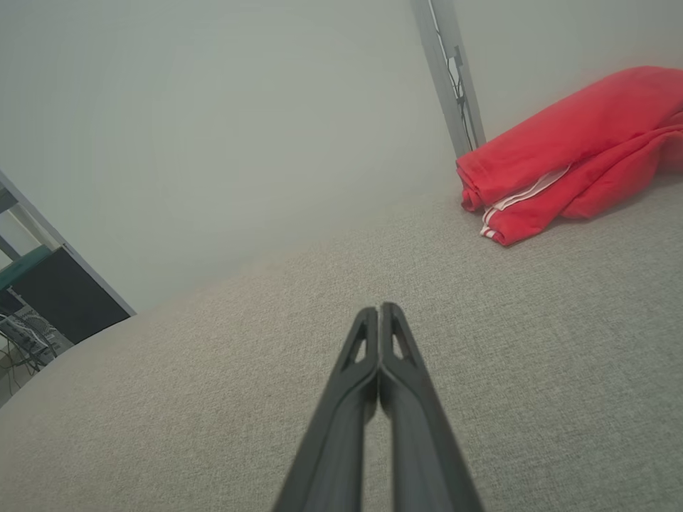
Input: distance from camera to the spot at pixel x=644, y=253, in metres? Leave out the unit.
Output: 0.225
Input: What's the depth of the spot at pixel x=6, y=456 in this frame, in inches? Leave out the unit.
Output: 17.8
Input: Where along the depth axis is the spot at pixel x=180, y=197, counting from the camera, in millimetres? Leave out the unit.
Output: 873
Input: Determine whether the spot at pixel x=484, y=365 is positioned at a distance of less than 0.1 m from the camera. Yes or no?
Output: No.
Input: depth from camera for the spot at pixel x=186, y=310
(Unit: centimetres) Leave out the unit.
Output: 56.4
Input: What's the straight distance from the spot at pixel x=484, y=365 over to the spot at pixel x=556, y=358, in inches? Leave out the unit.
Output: 1.7
